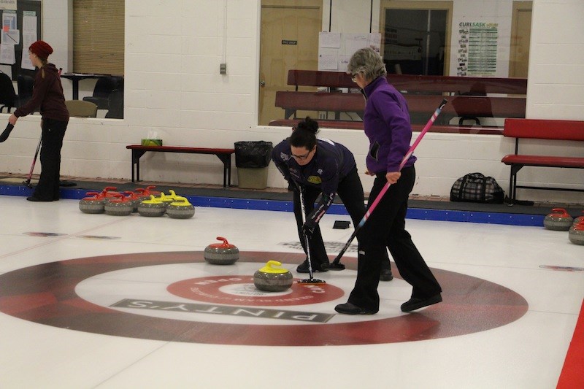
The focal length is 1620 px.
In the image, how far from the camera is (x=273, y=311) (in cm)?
851

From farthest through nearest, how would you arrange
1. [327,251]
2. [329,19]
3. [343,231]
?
1. [329,19]
2. [343,231]
3. [327,251]

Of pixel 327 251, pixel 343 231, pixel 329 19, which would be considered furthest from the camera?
pixel 329 19

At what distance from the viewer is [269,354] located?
6.97 metres

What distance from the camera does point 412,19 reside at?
19500 mm

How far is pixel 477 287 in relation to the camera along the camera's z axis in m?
10.1

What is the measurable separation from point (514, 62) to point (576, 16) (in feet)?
4.00

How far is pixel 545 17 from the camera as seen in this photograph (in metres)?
18.3

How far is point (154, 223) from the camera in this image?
14586mm

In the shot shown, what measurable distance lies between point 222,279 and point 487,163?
9.03m

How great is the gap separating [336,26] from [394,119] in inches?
465

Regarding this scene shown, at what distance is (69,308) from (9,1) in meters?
13.5

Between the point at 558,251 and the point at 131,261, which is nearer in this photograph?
the point at 131,261

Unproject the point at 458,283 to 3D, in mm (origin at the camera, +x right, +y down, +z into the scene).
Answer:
(1058, 567, 10352)

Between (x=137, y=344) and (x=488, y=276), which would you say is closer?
(x=137, y=344)

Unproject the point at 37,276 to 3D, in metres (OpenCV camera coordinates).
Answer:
(-1.56, 0.50, 9.94)

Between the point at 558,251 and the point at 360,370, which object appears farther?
the point at 558,251

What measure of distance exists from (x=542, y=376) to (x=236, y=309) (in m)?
2.30

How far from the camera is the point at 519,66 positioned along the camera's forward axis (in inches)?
747

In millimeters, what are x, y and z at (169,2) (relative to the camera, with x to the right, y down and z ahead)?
(-1495, -2347, 19859)

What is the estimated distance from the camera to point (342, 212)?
17203 millimetres

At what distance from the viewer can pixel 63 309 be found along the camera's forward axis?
835cm

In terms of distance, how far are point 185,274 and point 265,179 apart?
30.1ft
